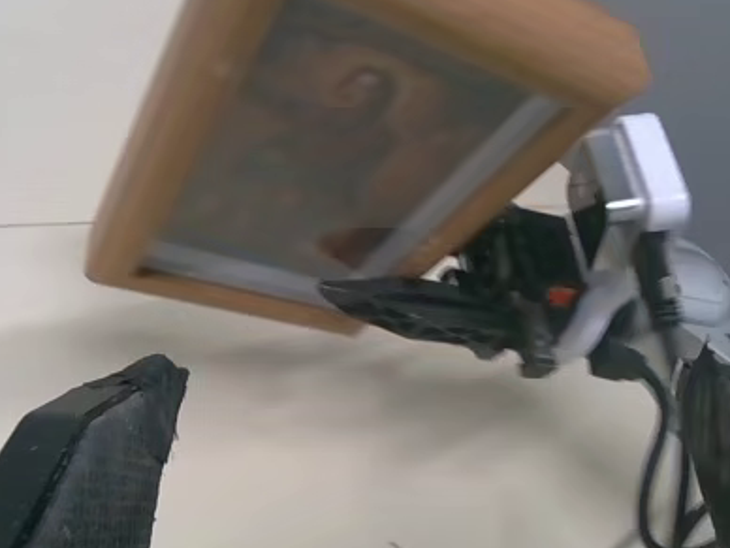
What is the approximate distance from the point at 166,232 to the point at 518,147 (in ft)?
0.430

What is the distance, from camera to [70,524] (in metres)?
0.067

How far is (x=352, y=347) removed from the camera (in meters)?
0.388

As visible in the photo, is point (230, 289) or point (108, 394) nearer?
point (108, 394)

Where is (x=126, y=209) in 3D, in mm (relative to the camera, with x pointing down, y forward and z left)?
(-22, 264, 84)

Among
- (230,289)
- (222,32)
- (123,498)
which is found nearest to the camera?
(123,498)

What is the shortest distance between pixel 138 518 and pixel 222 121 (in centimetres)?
16.6

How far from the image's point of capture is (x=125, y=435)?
0.084m

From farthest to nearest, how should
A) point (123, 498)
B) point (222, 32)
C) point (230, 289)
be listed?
1. point (230, 289)
2. point (222, 32)
3. point (123, 498)

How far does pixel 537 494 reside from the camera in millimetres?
363

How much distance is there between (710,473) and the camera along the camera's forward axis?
9.1 cm

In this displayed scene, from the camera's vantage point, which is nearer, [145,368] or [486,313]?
[145,368]

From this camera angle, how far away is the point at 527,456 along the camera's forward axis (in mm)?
382

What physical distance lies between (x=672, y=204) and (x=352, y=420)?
0.170 m

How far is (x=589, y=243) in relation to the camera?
30.3 cm

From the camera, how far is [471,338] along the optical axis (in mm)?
324

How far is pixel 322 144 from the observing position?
25.0 cm

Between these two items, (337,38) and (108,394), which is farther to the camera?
(337,38)

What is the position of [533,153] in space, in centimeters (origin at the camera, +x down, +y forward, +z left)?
(-4.1, 26.0, -5.8)

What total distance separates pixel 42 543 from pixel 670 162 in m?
0.270

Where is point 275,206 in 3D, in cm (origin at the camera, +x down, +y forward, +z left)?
(-2.4, 27.4, 3.3)

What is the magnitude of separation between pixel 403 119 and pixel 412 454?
172mm

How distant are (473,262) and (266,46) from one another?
14.9 centimetres
